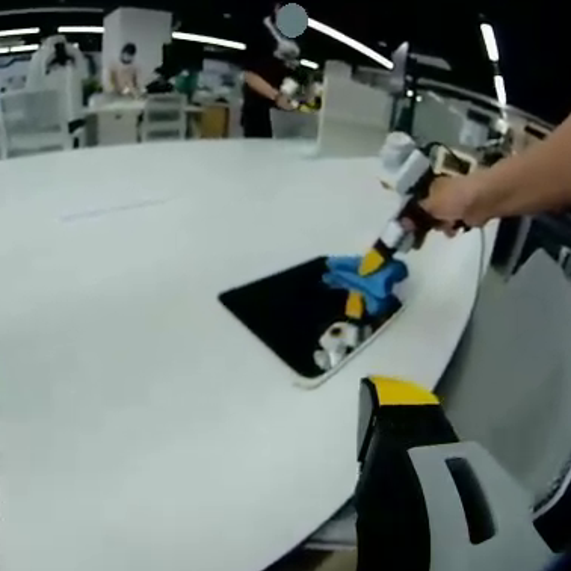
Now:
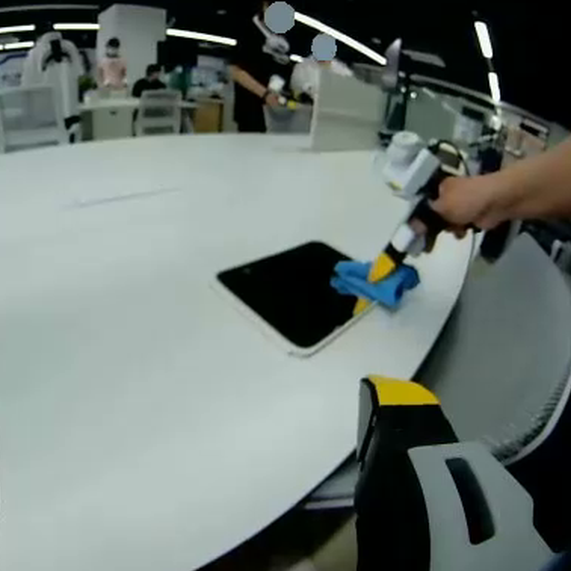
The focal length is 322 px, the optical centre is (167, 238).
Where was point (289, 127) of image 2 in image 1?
[295, 133]
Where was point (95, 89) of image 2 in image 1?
[101, 93]
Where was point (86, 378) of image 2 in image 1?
[80, 406]
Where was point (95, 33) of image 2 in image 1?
[101, 37]
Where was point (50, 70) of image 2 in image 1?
[54, 73]
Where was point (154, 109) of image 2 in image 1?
[159, 113]
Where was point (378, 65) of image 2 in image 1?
[384, 69]
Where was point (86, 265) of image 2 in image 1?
[84, 281]
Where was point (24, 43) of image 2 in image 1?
[30, 45]
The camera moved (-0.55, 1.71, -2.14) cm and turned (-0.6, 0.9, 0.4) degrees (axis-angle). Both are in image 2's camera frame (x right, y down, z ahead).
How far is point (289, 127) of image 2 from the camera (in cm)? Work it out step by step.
Match in image 1: (295, 133)
Lens distortion: too large to triangulate
Depth by eye ≈ 169.8 cm
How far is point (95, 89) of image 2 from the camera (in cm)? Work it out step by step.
Match in image 1: (101, 93)
Lens distortion: too large to triangulate
Depth by eye ≈ 323.9 cm
